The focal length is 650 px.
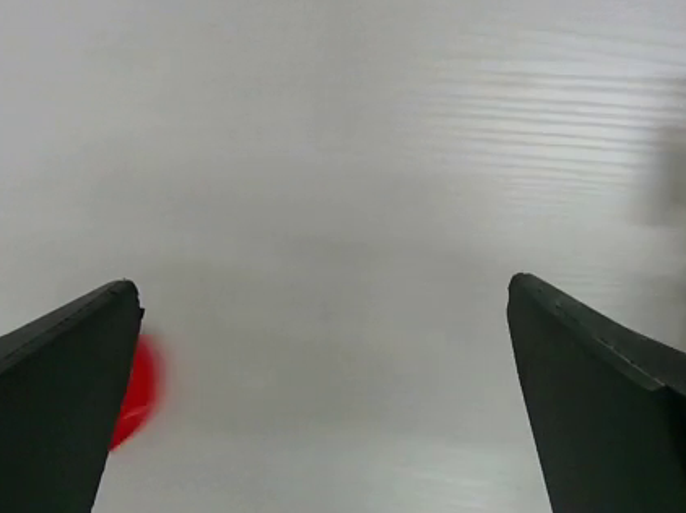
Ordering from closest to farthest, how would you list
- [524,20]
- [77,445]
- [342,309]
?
[77,445] → [524,20] → [342,309]

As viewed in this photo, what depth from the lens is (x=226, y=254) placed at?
270 mm

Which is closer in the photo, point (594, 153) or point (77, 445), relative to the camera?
point (77, 445)

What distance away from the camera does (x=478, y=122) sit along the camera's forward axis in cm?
24.8

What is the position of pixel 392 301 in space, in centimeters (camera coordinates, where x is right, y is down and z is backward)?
(2.0, 1.8, -26.2)

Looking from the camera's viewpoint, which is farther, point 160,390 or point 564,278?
point 160,390

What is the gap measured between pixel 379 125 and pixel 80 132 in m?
0.130

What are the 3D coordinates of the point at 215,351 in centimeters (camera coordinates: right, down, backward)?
(-5.4, 4.0, -27.7)

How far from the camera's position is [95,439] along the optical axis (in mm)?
125

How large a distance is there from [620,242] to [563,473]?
152 mm

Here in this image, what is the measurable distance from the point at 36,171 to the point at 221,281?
0.317ft

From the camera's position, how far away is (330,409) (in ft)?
0.892

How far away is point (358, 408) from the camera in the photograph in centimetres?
27.0

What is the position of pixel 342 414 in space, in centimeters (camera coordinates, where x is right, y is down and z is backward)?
(0.0, 6.5, -27.2)

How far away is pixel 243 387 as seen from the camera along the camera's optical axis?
27.7 cm

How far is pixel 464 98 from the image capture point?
247 mm

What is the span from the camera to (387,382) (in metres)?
0.267

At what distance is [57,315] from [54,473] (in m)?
0.028

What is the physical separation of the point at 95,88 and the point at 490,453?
22.4cm

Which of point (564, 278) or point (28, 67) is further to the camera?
point (28, 67)

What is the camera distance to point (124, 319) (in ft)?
0.463

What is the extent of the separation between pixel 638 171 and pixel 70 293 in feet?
0.790

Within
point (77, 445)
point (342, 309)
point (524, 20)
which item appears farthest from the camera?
point (342, 309)
